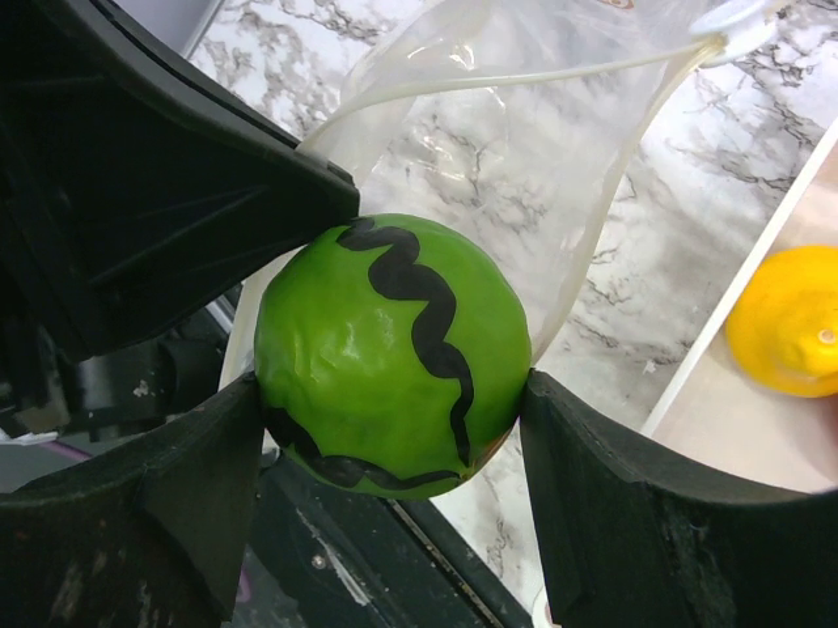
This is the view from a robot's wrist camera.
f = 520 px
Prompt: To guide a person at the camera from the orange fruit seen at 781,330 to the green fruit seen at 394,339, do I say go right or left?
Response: left

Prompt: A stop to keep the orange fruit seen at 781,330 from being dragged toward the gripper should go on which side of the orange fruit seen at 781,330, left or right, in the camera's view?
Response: left

